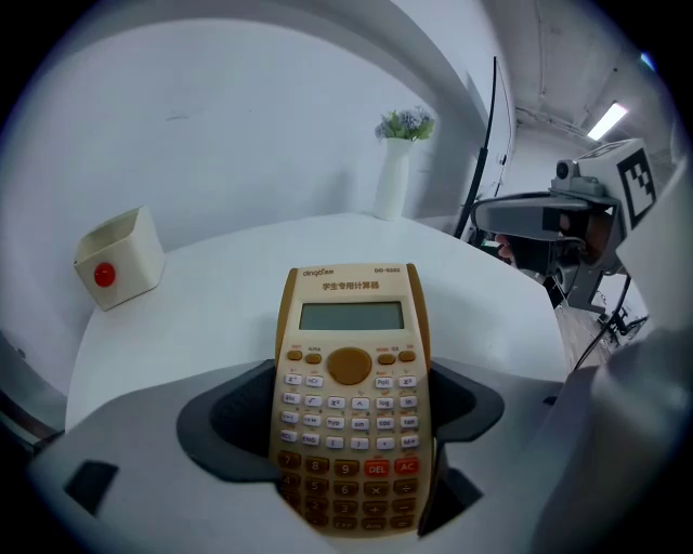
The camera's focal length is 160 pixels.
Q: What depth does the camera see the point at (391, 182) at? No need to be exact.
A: It's about 43cm away.
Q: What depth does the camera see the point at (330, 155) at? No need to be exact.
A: It's about 46cm away.
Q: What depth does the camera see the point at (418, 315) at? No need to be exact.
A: It's about 10cm away.
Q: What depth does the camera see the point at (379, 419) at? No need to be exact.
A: It's about 7cm away.
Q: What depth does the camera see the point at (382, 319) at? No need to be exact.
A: It's about 10cm away.
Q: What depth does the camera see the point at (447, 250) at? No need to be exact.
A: It's about 36cm away.
